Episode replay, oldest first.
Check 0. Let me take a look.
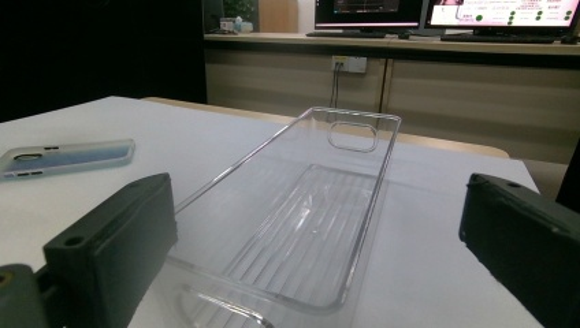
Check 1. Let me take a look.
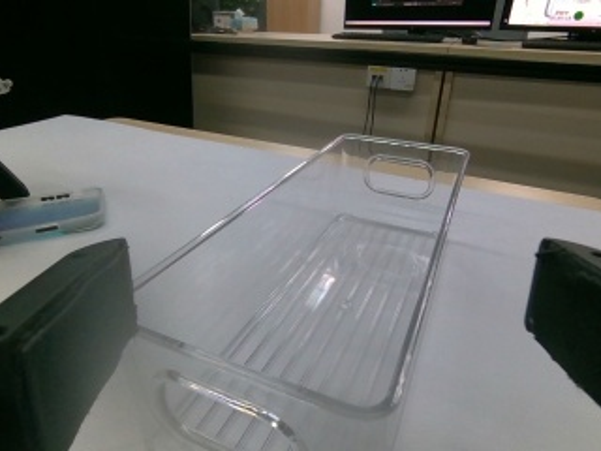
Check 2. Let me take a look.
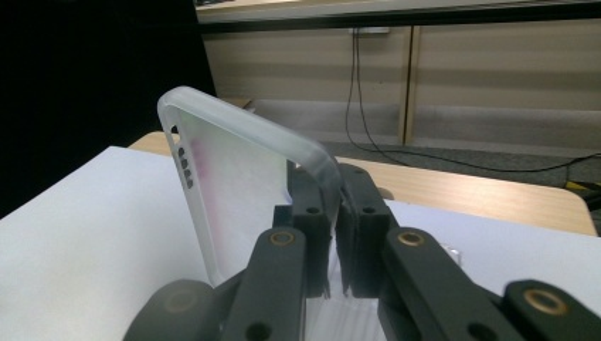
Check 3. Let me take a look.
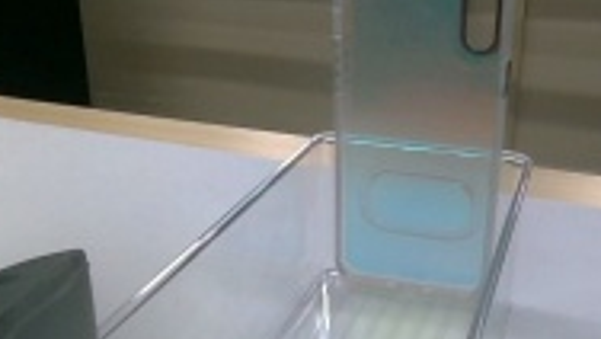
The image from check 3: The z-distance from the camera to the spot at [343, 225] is 33.2 centimetres.
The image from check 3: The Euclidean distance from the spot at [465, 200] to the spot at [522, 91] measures 129.3 centimetres.
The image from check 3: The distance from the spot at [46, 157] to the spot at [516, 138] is 125.3 centimetres.
